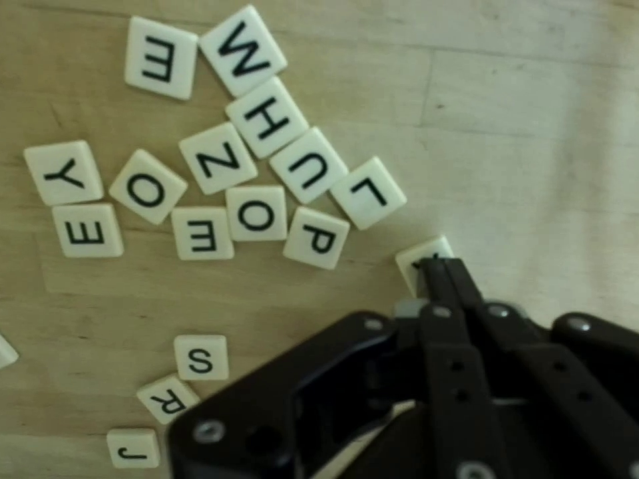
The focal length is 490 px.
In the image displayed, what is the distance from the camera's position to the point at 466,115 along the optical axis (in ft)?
0.491

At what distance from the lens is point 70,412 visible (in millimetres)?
204

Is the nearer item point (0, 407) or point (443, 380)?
point (443, 380)

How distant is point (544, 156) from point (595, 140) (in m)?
0.016

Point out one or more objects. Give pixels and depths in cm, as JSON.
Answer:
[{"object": "tile", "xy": [413, 261], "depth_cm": 16.9}]

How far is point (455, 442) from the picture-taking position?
0.239 feet

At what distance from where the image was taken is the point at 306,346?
111 mm

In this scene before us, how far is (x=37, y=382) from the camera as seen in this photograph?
19.8 cm

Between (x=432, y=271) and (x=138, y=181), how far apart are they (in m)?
0.097

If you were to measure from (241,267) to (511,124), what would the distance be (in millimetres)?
102

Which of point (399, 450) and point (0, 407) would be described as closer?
point (399, 450)

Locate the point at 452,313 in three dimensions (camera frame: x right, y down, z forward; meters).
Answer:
(0.035, 0.019, 0.124)

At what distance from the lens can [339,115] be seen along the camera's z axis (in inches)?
5.94

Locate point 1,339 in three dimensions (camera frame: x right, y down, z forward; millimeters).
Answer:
(-116, 37, 187)

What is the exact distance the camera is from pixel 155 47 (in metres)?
0.141

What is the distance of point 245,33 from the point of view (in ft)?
0.452

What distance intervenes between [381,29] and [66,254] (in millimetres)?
125
